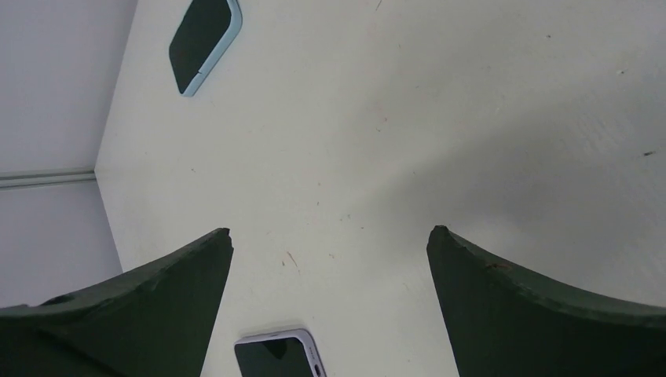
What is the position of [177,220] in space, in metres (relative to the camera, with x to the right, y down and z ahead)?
(-0.248, 0.045, 0.535)

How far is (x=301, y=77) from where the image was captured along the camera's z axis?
29.8cm

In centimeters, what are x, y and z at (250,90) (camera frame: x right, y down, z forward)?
(-8.7, -10.6, 35.5)

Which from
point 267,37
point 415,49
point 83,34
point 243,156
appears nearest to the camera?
point 415,49

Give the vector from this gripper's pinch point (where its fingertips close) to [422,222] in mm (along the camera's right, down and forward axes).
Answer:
(63, 3, 84)

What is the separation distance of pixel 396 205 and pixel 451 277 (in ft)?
0.421

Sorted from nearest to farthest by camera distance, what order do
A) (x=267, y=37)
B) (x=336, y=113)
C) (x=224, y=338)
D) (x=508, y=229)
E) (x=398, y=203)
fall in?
(x=508, y=229), (x=398, y=203), (x=336, y=113), (x=267, y=37), (x=224, y=338)

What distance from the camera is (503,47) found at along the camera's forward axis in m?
0.185

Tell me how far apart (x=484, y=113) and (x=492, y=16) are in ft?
0.173

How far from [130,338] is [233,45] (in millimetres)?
357

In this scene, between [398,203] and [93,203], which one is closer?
[398,203]

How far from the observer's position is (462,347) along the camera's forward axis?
11.1 cm

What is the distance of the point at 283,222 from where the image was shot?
0.342 metres

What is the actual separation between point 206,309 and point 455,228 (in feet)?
0.522

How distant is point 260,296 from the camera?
1.274ft

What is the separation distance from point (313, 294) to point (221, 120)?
9.06 inches

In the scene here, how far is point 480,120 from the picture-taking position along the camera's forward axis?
0.198 metres

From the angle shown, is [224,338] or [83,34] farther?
[83,34]

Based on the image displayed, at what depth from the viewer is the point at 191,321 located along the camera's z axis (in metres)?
0.105

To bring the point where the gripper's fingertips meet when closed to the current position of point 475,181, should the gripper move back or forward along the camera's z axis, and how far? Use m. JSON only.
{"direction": "forward", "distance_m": 0.056}

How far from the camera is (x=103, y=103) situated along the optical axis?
75.3 cm

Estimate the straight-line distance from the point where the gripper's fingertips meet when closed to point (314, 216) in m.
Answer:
0.160

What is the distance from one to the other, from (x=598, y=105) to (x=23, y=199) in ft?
3.415

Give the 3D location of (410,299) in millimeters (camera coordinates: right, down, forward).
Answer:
(56, 79, 247)

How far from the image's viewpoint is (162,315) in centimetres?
8.8

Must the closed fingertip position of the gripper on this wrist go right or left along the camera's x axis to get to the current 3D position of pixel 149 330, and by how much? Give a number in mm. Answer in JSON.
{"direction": "left", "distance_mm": 43}
